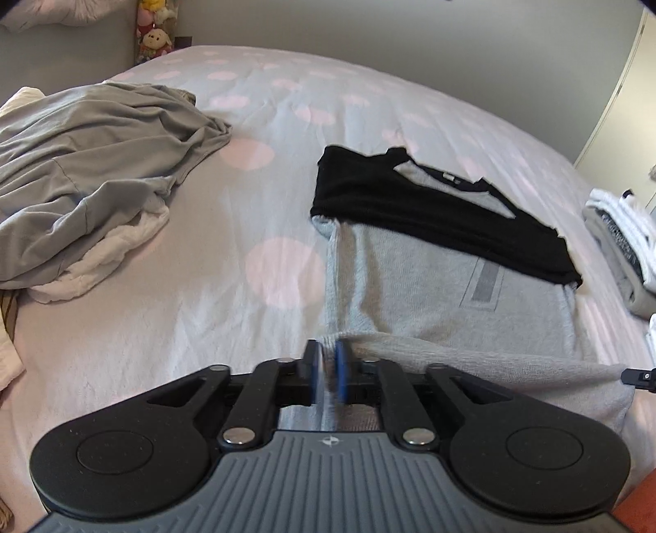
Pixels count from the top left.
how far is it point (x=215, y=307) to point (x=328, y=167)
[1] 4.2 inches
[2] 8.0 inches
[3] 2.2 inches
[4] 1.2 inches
2
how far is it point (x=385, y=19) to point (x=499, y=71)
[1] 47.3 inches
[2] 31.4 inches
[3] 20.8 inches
2
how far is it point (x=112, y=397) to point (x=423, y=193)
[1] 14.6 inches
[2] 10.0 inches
1
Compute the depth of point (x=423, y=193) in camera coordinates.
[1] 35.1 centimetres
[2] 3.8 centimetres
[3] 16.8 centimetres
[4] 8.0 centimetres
1
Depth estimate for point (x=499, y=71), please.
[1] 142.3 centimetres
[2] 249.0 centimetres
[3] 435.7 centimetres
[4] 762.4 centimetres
1
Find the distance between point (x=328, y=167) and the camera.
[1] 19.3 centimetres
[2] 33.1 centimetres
2
